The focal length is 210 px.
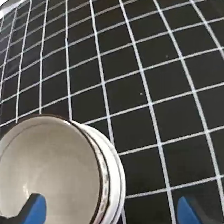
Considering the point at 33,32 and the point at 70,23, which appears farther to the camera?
the point at 33,32

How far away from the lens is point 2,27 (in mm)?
468

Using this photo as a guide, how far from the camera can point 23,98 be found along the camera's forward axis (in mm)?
320

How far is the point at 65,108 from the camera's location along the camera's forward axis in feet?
0.907

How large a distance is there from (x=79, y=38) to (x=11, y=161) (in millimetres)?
222

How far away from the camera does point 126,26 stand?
29.1 cm

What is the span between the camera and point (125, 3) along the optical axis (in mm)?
313

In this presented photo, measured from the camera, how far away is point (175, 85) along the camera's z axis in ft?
0.752

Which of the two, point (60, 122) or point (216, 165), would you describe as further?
point (216, 165)

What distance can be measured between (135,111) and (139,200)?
0.319ft

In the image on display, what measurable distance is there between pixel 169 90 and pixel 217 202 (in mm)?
129

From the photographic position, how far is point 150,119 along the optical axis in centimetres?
22.5

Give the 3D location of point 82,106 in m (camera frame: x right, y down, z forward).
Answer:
(-0.037, -0.007, 0.266)

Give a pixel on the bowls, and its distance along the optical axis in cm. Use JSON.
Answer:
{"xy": [48, 169], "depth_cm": 17.4}

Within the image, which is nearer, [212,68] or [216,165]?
[216,165]

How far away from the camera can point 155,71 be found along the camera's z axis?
0.804ft

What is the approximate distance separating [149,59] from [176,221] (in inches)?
7.37

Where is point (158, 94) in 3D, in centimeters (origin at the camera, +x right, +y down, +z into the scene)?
(5.2, -2.0, 23.3)
